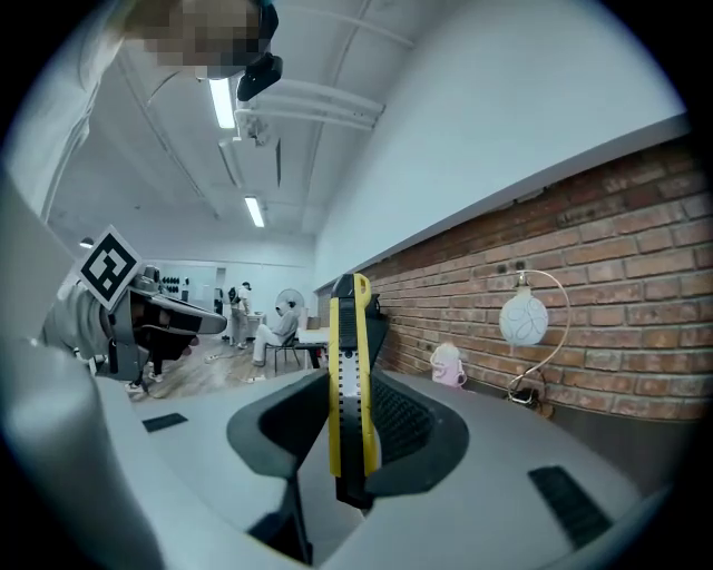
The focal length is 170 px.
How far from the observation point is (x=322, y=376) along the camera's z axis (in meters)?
0.096

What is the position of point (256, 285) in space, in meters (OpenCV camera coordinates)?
(-2.581, -0.050, 4.180)

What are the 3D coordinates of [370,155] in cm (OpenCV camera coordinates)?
(17.1, -126.0, 135.2)

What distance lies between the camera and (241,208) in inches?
131.25

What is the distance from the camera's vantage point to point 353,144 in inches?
72.30

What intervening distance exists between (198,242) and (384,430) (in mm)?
5479

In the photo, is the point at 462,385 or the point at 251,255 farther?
the point at 251,255

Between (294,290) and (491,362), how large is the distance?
4214 millimetres

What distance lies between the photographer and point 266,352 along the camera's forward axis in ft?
9.701

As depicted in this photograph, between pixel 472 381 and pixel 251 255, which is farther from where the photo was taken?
pixel 251 255

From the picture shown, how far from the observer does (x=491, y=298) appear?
1.761ft

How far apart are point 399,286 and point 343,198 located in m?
1.652

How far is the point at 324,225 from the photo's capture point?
135.80 inches

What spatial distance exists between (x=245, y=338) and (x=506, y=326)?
4.271m

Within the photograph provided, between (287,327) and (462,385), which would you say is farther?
(287,327)

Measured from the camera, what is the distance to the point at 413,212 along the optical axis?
0.802 m

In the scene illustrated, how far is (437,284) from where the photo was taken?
81.6 centimetres

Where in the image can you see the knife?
(348, 366)
